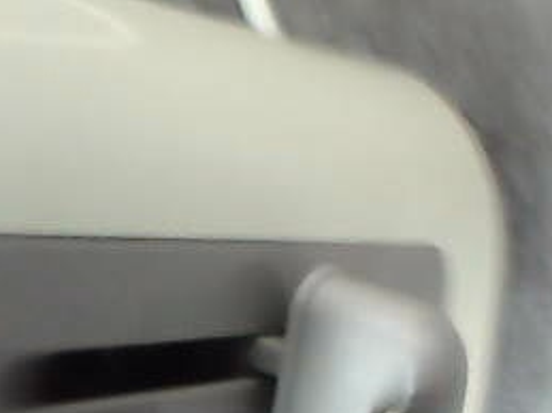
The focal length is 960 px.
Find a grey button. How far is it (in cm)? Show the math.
Position in the image: (363, 362)
Edges: (252, 361), (463, 365)
Span in pixels = √((463 − 252)² + (365 − 361)²) = 211 px
Real span ≈ 3.2 cm
Distance from the camera = focal length × real span ÷ span in pixels = 960 × 3.2 ÷ 211 = 14.6 cm
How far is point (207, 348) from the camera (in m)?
0.136
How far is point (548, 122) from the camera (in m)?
0.218
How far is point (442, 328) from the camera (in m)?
0.145
